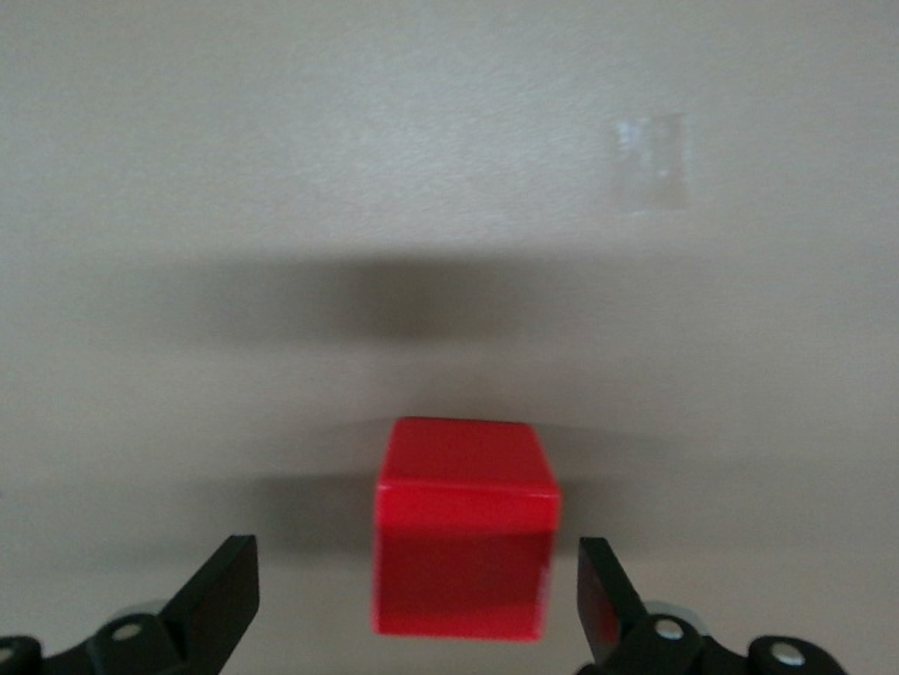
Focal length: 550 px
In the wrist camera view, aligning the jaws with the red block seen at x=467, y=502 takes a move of 1.4cm to the right and 2.0cm up.
